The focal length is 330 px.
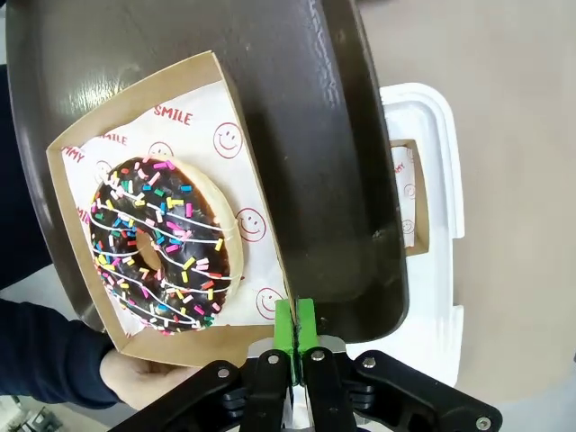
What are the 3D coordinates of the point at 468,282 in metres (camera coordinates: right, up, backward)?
(0.240, -0.082, -0.381)

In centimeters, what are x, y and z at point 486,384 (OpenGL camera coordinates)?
(33.2, -27.4, -42.3)

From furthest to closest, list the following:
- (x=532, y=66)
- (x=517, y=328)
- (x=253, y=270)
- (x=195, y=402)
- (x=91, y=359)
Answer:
(x=517, y=328) > (x=532, y=66) > (x=91, y=359) > (x=253, y=270) > (x=195, y=402)

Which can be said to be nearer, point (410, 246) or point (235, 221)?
point (235, 221)

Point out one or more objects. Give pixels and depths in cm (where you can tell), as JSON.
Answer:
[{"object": "box", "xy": [85, 144], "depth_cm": 16.0}, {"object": "tray", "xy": [297, 108]}, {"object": "donut", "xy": [162, 243], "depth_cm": 14.5}]

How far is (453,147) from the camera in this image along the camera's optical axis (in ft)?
1.02

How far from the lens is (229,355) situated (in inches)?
6.49

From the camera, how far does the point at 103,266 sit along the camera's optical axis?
161 mm

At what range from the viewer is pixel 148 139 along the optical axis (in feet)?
0.50

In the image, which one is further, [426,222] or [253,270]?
[426,222]

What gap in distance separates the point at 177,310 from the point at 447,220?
1.013ft

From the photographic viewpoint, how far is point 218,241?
14.3cm

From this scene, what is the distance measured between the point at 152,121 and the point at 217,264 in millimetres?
78

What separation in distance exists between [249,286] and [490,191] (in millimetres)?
323

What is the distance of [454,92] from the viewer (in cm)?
31.6

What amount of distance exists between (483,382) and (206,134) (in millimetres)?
550

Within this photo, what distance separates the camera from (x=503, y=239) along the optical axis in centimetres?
35.3

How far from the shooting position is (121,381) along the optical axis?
20.8cm
